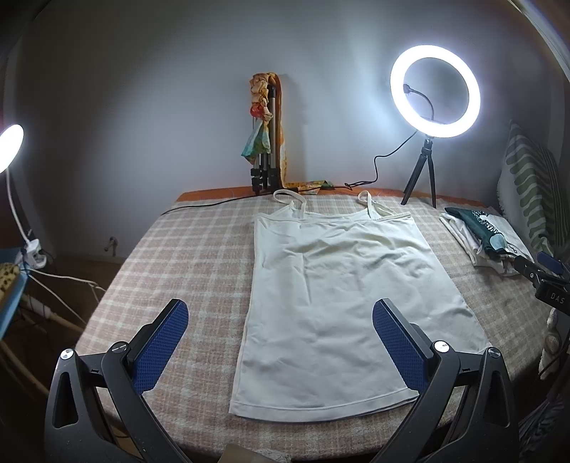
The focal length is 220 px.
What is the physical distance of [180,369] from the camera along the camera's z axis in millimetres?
204

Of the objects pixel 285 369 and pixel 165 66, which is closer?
pixel 285 369

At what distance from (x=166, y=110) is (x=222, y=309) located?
1.712 feet

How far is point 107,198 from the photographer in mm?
593

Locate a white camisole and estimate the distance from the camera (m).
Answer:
(349,296), 0.290 m

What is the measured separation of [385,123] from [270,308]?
0.543 m

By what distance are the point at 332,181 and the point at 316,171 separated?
56 millimetres

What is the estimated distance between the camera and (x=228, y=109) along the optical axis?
0.470 metres

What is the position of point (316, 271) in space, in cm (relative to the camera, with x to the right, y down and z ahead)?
(5.5, 5.2, 33.3)

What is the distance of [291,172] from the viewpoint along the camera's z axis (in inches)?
23.06

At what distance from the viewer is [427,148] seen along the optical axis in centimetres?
45.2

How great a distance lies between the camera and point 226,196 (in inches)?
22.37

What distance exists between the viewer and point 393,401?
160 mm

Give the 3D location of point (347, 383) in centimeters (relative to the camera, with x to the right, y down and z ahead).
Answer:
(7.1, 15.6, 18.8)

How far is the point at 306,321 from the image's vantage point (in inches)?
10.23

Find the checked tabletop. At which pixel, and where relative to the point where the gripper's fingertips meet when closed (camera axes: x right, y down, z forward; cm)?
(185, 271), offset (-16.0, 2.2, 21.0)

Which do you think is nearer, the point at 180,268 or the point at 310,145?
the point at 180,268

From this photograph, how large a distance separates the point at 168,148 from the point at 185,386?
0.571 metres

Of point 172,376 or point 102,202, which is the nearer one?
point 172,376
